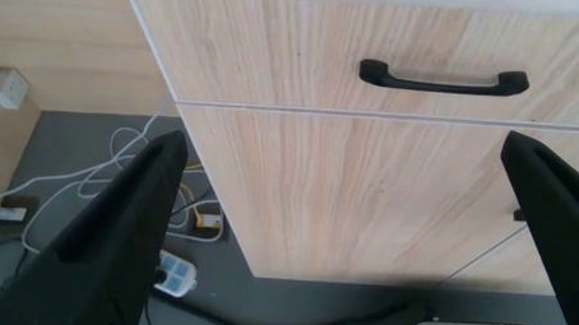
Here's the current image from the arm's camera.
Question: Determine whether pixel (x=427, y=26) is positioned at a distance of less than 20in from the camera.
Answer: yes

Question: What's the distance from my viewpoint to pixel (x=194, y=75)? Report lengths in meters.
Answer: about 0.331m

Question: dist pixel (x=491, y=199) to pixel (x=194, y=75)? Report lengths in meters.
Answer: about 0.377m

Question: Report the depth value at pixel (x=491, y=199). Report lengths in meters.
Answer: about 0.499m

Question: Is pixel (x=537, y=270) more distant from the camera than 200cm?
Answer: no

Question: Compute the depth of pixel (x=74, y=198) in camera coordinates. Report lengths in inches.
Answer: about 42.8in

